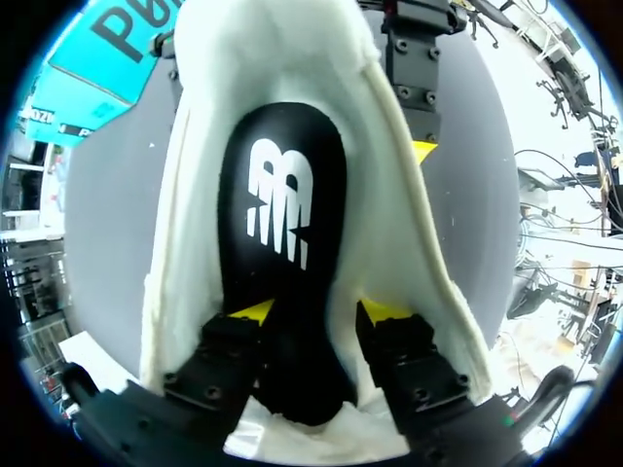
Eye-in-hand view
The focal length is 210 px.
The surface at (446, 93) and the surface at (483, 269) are 0.154 meters apart.
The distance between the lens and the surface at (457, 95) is 0.120 meters.
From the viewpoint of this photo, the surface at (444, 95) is 0.121 meters away.
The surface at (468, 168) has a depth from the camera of 0.123 meters.
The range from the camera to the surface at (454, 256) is 0.127 meters.
